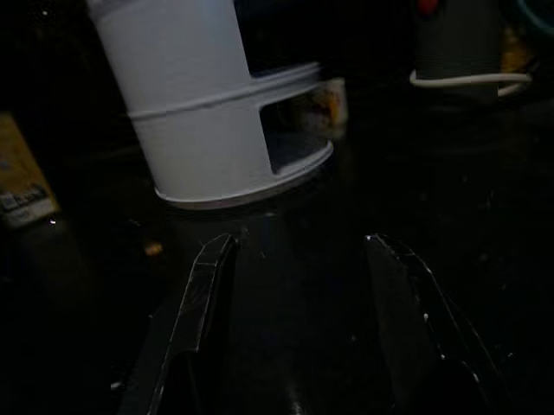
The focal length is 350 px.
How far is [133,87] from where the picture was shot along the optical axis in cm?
33.1

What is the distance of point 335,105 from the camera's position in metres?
0.49

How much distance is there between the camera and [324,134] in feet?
1.63

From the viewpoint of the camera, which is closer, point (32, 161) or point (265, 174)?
point (265, 174)

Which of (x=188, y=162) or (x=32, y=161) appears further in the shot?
(x=32, y=161)

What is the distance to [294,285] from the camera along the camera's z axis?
0.705ft

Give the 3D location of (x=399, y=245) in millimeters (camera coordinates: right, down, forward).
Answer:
(32, 11, 95)

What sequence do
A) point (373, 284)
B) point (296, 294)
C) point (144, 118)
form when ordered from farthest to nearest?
point (144, 118)
point (296, 294)
point (373, 284)

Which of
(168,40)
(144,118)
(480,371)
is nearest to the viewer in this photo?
(480,371)

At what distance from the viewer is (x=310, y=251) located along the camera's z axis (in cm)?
24.9

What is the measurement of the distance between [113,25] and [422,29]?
381mm

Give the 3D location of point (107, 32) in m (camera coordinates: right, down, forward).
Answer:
(-0.155, -0.156, 0.318)

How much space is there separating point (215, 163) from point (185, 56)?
0.10 m

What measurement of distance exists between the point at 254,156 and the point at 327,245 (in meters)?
0.14

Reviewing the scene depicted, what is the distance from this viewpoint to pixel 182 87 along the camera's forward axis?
1.033 feet

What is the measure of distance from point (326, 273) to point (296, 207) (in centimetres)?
10.3

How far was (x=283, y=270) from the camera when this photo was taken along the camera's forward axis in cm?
23.4

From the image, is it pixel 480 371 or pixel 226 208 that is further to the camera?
pixel 226 208

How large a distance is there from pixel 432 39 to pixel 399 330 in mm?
488

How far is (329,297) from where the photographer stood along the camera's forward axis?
19.4 cm

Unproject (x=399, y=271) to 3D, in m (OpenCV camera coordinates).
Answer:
(0.029, 0.016, 0.085)

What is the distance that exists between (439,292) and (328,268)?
0.15 meters

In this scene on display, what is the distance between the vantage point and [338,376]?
161 millimetres
